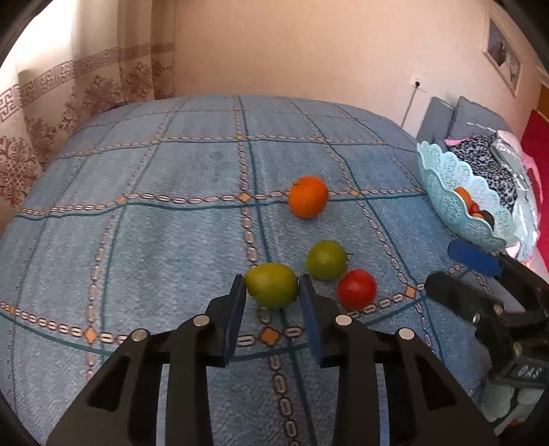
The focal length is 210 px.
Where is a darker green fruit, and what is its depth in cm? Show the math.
Location: (326, 259)
Edge pixels: (322, 280), (332, 240)
Apparent size = √((332 - 322)² + (280 - 240)²) = 41 px
Actual size ≈ 3.0 cm
Depth = focal length × actual size / apparent size = 210 × 3.0 / 41 = 15.4 cm
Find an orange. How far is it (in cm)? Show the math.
Location: (308, 197)
Edge pixels: (308, 175), (308, 219)
Apparent size = 219 - 175 = 44 px
Actual size ≈ 3.8 cm
Depth = focal length × actual size / apparent size = 210 × 3.8 / 44 = 18.1 cm
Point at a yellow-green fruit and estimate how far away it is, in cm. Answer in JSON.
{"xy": [272, 285], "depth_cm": 11.4}
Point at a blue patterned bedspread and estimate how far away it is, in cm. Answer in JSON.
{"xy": [154, 239], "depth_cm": 15.3}
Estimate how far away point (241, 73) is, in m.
0.89
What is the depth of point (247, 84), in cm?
95.0
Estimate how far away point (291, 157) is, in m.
0.26
